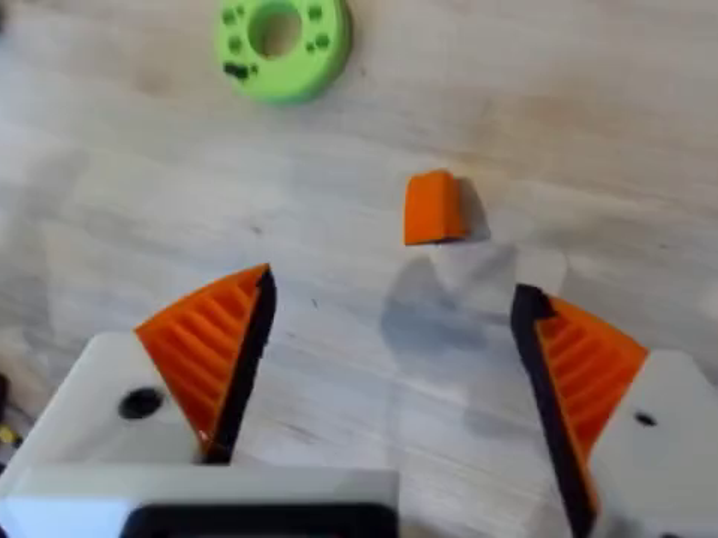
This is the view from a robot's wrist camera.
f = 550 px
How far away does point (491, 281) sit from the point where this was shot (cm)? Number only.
32.7
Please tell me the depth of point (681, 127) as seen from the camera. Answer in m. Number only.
0.292
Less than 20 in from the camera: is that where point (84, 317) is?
Yes
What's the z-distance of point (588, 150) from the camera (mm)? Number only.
307
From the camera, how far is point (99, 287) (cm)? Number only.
41.8
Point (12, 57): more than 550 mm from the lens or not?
No
